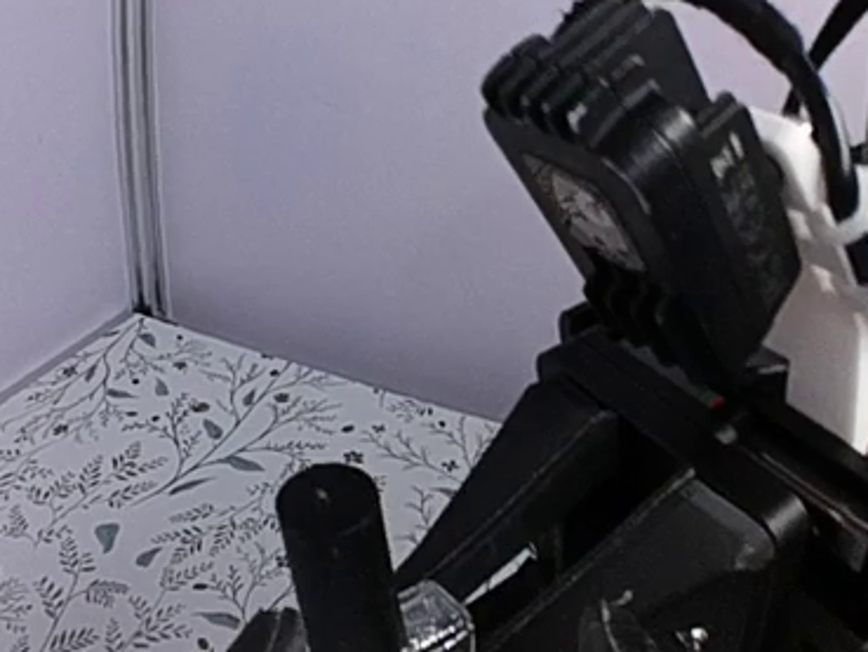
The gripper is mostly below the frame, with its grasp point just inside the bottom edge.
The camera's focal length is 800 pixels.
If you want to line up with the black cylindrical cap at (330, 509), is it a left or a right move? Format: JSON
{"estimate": "left"}

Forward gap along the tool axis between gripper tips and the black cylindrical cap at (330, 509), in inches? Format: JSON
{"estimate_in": 0.6}

